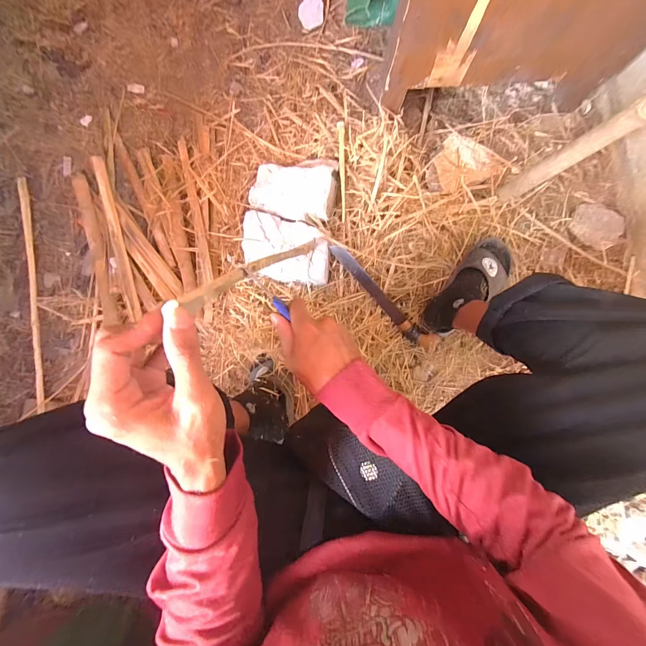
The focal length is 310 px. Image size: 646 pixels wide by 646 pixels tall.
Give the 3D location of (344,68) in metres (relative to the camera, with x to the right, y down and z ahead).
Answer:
(0.057, -0.682, 0.842)

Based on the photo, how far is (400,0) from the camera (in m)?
0.532

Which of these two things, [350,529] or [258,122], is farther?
[258,122]

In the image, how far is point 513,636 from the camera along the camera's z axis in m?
0.203

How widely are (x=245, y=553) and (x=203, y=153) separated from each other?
0.868 metres

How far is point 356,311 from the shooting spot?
741 mm

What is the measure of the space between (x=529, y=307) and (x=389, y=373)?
347 mm

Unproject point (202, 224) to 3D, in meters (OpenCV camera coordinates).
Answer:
(-0.296, -0.242, 0.774)

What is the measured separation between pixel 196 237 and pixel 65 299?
35.1 centimetres

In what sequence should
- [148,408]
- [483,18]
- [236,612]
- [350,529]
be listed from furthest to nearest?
[483,18]
[350,529]
[236,612]
[148,408]

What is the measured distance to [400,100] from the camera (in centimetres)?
68.7

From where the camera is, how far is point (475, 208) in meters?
0.725

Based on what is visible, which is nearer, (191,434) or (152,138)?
(191,434)

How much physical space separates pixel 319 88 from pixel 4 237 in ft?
2.926

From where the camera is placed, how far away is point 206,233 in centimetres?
76.9

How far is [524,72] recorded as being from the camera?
0.656 m

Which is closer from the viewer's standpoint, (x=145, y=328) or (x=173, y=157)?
(x=145, y=328)

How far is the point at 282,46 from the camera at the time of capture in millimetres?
852

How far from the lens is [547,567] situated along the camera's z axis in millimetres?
231

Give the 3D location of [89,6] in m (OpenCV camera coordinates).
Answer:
(-0.667, -0.905, 0.897)

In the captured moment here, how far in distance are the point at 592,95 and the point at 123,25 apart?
4.184 ft

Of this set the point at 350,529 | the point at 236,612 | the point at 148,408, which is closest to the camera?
the point at 148,408

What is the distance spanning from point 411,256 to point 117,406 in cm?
67.0
